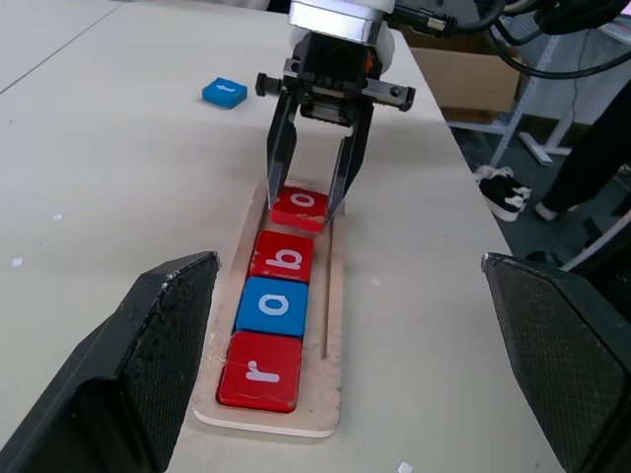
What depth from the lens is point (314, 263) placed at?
0.218 metres

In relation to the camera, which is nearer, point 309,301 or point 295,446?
point 295,446

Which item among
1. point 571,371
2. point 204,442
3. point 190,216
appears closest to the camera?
point 571,371

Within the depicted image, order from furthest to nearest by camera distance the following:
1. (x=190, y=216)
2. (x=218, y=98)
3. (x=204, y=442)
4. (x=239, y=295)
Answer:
(x=218, y=98) → (x=190, y=216) → (x=239, y=295) → (x=204, y=442)

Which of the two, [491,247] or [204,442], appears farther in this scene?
[491,247]

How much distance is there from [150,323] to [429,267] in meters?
0.197

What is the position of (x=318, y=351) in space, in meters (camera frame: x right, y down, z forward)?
(0.002, 0.052, 0.180)

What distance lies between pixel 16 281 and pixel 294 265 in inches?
5.28

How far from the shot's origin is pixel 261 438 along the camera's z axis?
6.00 inches

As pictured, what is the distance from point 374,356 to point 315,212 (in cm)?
8.6

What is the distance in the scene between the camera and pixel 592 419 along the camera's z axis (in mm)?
64

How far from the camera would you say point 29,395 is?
0.484 feet

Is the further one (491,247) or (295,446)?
(491,247)

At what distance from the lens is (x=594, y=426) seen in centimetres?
6.3

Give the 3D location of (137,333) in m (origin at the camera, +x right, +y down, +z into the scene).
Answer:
(-0.029, 0.015, 0.063)

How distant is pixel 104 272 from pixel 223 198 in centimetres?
8.5

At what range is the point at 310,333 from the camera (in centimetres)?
18.5

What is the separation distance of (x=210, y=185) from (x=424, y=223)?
0.147m

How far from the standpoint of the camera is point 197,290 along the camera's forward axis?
3.46 inches

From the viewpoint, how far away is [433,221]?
269mm

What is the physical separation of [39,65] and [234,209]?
0.851ft

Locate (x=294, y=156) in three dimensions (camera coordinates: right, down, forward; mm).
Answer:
(-15, -64, 300)

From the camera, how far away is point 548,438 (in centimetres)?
7.4
